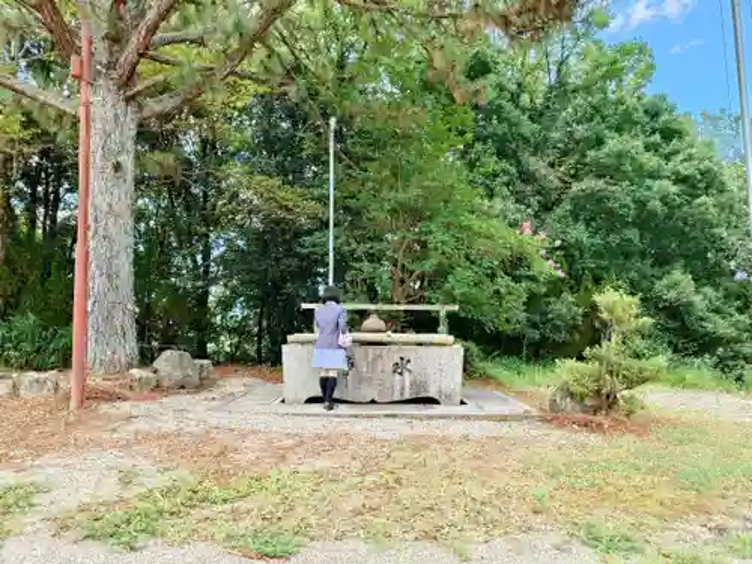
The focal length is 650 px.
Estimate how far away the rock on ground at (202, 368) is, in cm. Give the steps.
Endpoints: (203, 359), (203, 380)
True span: about 30.8 cm
Span in pixels = 380 - 359 = 21 px
Distance from the camera = focal length * true span / span in pixels = 650 * 30.8 / 21 = 953.3 cm
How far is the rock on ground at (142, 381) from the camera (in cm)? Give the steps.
Endpoints: (128, 380), (157, 380)
True span: about 33.8 cm
Span in pixels = 157 - 128 = 29 px
Distance from the camera = focal length * true span / span in pixels = 650 * 33.8 / 29 = 757.6 cm
